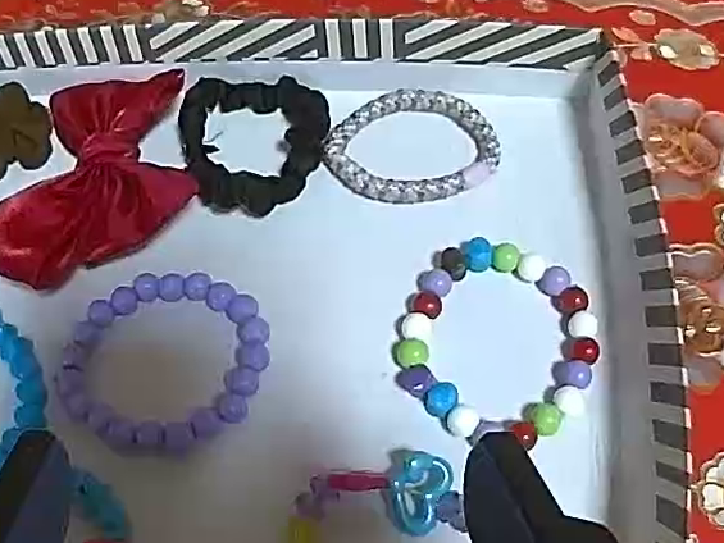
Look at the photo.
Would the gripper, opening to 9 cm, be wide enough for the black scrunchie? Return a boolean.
true
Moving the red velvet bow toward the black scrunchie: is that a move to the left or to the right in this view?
right
